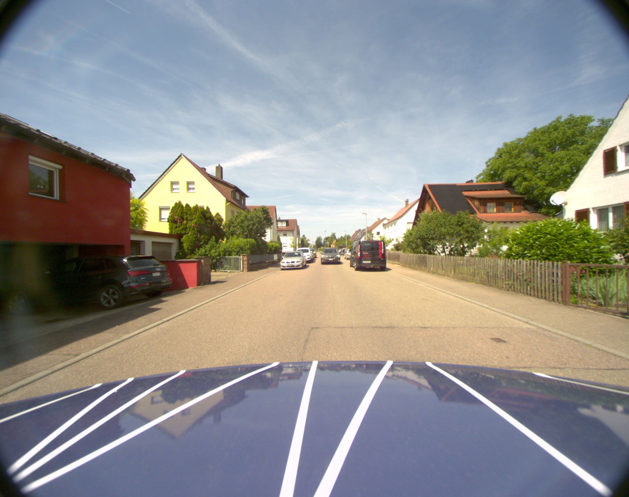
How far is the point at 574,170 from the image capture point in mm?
21579

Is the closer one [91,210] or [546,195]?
[91,210]

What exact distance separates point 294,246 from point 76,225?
4576cm

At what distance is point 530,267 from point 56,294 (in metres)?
13.6

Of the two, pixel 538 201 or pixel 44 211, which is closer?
pixel 44 211

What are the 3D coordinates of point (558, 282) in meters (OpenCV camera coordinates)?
(5.84, 0.76, 5.32)

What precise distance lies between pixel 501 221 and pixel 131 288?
28.5m

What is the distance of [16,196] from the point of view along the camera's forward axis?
6.01 m

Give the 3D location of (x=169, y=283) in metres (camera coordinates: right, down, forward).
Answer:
(-5.25, 1.18, 7.94)

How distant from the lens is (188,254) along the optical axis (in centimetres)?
1510

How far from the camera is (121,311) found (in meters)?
6.91

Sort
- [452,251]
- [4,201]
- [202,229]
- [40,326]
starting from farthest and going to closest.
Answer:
[202,229]
[452,251]
[40,326]
[4,201]

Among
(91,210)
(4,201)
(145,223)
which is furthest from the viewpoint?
(145,223)

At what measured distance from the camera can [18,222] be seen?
6.03 meters

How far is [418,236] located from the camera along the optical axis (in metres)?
13.9

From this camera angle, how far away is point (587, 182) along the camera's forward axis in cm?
1140

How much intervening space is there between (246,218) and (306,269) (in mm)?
6205

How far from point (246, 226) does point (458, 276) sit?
1428cm

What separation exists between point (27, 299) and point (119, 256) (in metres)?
3.03

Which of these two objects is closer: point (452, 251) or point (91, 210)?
point (91, 210)

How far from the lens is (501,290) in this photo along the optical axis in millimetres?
7066

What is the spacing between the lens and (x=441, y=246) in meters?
12.5

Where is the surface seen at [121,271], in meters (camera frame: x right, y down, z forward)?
(-5.86, 0.61, 6.68)
